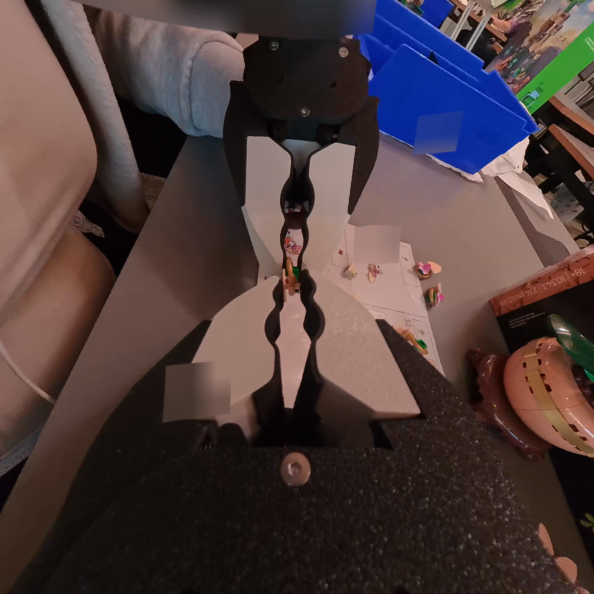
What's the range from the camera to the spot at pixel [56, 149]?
approximately 14.5 cm
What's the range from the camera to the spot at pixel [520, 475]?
approximately 20.4 cm
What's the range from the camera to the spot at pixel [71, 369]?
approximately 18.6 cm
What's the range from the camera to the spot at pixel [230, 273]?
approximately 19.2 cm
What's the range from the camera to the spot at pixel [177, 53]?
approximately 20.1 cm
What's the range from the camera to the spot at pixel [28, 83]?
approximately 12.9 cm
